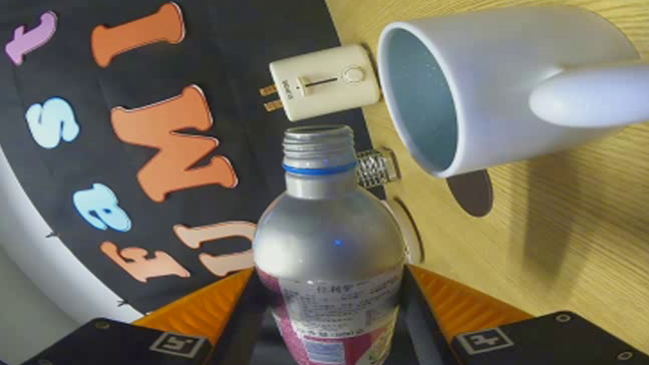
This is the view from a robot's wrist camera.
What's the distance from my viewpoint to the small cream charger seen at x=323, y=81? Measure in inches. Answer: 14.5 in, roughly.
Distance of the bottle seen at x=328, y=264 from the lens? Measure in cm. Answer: The camera is 11.0 cm from the bottle seen at x=328, y=264.
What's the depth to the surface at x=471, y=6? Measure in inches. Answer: Estimated at 6.0 in.
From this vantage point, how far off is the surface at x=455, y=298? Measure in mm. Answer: I'd estimate 108 mm.
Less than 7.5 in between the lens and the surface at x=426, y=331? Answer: Yep
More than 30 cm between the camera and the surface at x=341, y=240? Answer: Nope
